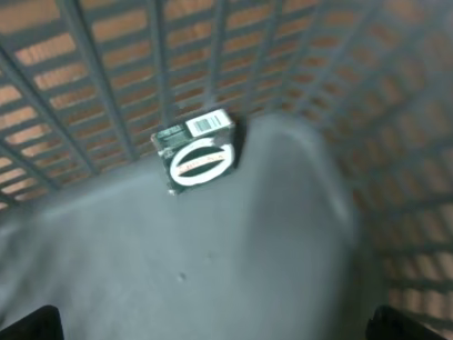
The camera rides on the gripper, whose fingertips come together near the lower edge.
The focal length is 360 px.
**right shift needed to reach the grey basket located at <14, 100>?
A: Yes
B: No**
B

**Say the depth of the grey basket.
A: 4.9 in
B: 7.3 in**
B

**How far forward until the jaws are level with the barcode located at <207, 123>?
A: 8.6 in
B: 17.8 in
C: 37.1 in**
A

**How far must I translate sideways so my jaws align with the barcode located at <207, 123>?**
left by 0.2 in

**As viewed from the wrist camera, by how much is the grey basket above or below the gripper's line?
A: up by 1.4 in
B: down by 1.4 in**
A

